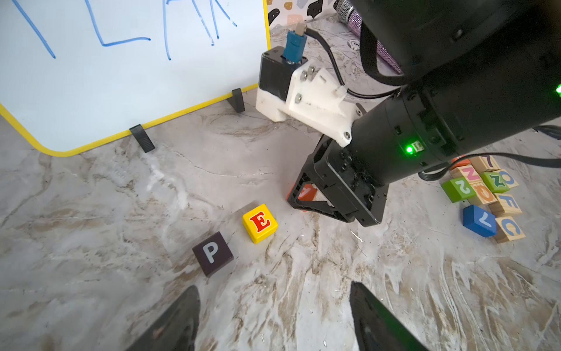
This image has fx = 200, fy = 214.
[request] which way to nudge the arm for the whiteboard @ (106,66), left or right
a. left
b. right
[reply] a
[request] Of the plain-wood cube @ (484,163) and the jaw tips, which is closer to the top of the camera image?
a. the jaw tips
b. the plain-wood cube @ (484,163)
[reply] b
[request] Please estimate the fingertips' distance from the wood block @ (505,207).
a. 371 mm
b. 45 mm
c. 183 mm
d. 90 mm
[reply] a
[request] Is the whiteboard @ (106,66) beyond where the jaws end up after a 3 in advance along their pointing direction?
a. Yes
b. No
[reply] a
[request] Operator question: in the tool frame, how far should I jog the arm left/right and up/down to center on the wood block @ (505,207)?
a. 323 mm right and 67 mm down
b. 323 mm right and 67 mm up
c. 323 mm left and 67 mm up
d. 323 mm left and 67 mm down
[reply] a
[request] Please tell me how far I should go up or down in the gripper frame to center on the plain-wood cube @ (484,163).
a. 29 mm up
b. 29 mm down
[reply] b
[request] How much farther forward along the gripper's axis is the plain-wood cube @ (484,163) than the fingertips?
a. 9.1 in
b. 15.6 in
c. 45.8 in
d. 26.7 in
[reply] a
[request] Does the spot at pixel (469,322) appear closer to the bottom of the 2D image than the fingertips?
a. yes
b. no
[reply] a
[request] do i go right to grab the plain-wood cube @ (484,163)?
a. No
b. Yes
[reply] b
